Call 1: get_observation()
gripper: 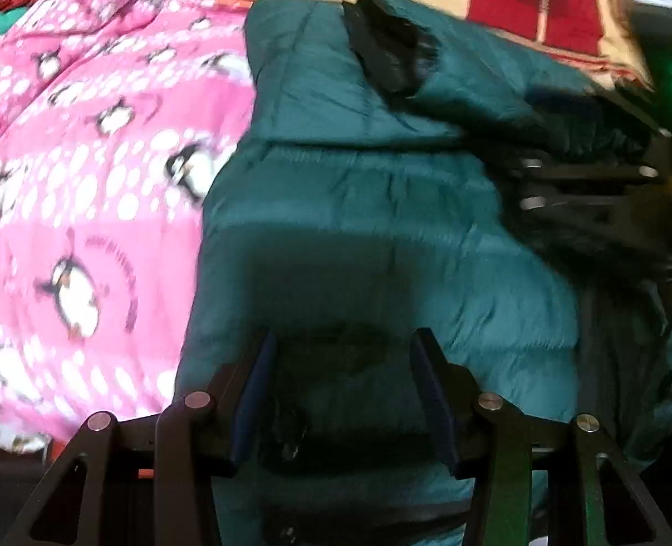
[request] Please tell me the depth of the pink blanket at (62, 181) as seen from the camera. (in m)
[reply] Approximately 0.167 m.
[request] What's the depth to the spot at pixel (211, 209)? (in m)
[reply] Approximately 0.148 m.
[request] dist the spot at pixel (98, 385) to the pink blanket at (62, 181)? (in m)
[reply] Approximately 0.134 m.
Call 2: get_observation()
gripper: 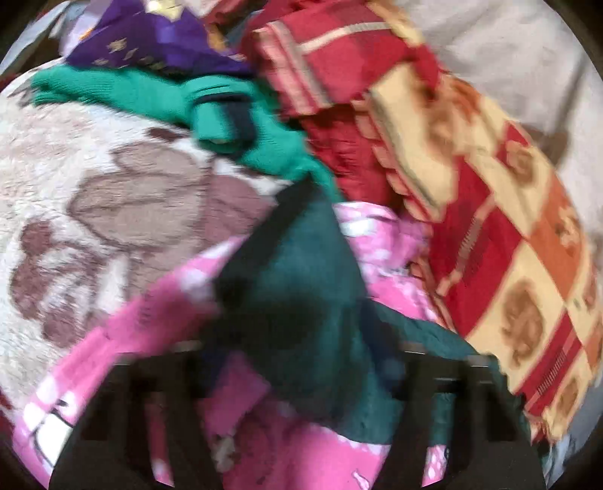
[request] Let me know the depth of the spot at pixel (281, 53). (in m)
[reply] Approximately 0.161 m.
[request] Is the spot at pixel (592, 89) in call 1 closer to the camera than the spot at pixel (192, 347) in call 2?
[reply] No.
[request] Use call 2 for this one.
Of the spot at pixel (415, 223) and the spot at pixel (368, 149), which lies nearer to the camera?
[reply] The spot at pixel (368, 149).
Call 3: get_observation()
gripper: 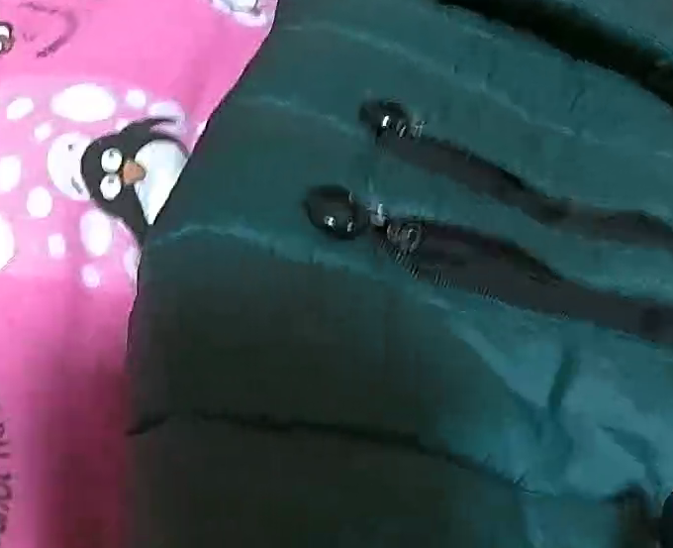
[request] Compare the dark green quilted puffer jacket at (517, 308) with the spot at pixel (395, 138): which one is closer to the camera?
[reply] The dark green quilted puffer jacket at (517, 308).
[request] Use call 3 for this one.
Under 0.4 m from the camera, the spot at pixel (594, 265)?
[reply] Yes.
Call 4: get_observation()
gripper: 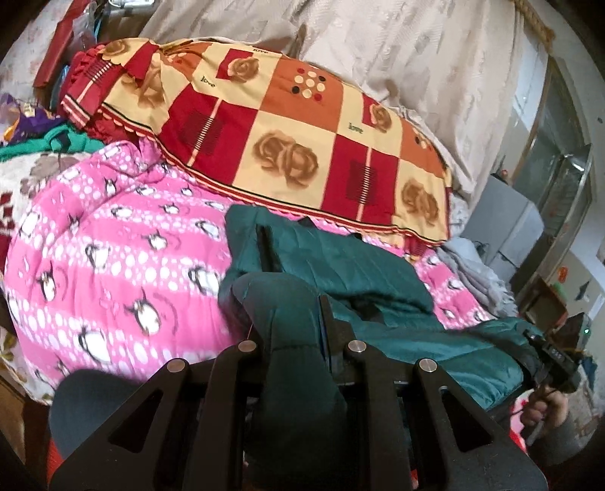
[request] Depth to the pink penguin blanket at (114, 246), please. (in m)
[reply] Approximately 0.275 m.
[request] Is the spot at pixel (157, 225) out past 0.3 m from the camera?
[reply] Yes.
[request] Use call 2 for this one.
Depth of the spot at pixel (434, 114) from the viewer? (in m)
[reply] Approximately 0.215 m.
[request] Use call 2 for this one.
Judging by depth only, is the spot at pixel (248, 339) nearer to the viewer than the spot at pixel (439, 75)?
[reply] Yes.
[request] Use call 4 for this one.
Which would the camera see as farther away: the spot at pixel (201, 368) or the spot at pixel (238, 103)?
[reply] The spot at pixel (238, 103).
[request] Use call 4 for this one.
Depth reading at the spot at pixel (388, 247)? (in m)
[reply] Approximately 0.767 m.
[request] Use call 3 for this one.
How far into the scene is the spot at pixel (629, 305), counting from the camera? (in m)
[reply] Approximately 0.144 m.
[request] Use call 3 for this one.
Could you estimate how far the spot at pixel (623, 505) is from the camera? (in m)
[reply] Approximately 0.107 m.
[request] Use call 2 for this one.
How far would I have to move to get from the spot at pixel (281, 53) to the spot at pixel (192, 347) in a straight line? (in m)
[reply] Approximately 0.234 m.
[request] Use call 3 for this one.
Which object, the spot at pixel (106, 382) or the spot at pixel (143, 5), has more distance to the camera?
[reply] The spot at pixel (143, 5).
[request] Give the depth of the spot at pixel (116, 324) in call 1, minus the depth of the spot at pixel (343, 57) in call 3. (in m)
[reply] -0.038 m.
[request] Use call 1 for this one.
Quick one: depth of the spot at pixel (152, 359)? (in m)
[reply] Approximately 0.144 m.
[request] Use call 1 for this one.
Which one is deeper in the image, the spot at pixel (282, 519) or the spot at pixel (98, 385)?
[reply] The spot at pixel (98, 385).
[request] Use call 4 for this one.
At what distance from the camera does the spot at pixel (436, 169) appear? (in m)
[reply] Approximately 0.807 m.
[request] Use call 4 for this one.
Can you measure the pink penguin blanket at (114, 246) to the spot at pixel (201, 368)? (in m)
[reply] Approximately 0.327 m.
